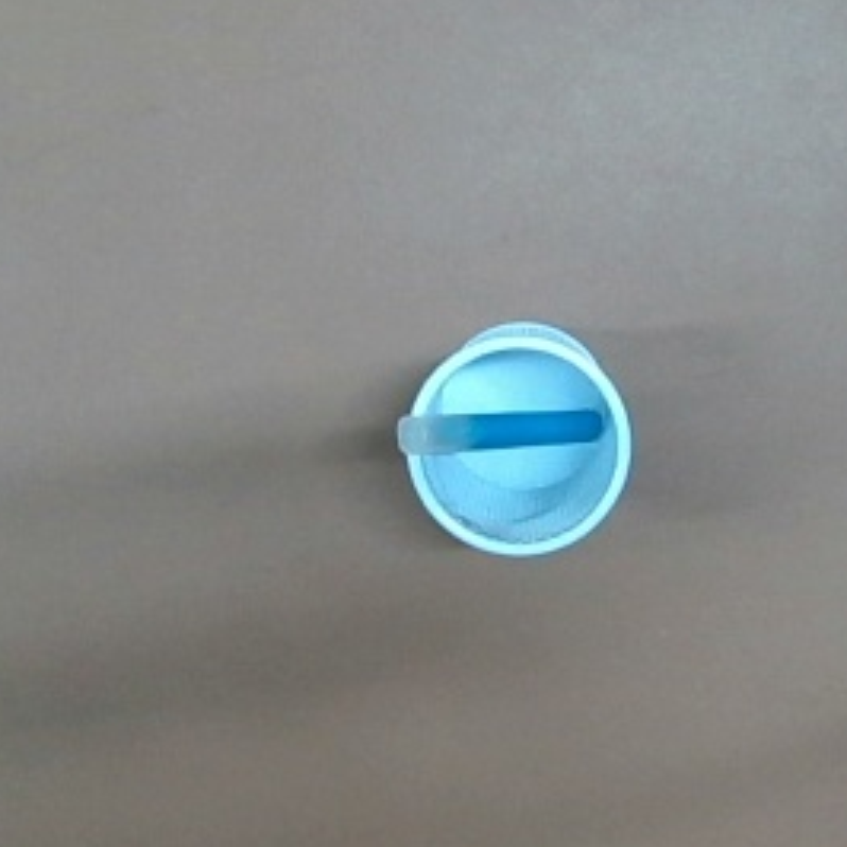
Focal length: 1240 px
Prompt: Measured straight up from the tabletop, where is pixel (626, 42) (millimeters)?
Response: 0

